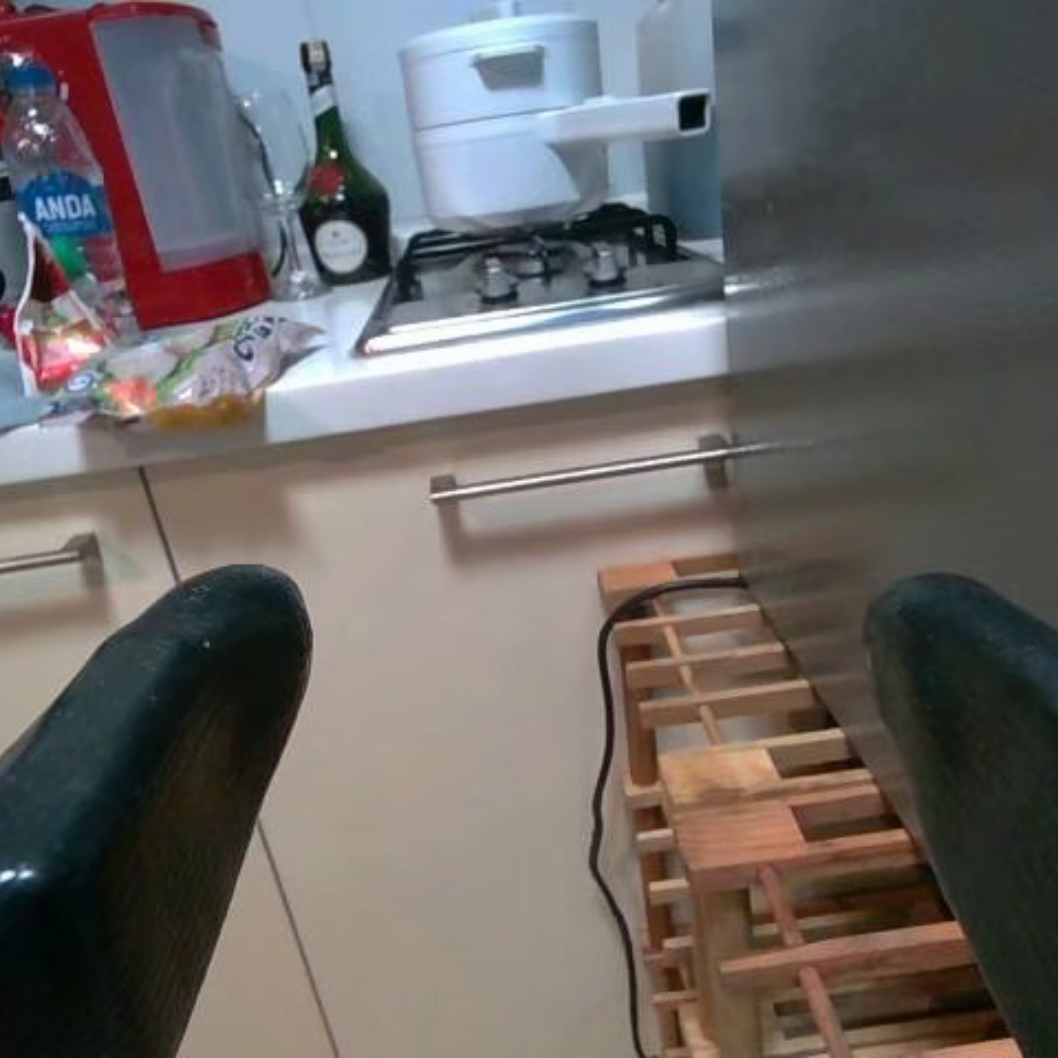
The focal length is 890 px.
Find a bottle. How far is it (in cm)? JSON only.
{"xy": [56, 175], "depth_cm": 62.4}
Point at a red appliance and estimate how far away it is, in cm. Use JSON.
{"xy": [139, 67], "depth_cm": 78.1}
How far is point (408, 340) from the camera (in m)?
0.594
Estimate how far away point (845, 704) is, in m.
0.419
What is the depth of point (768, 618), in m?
0.546
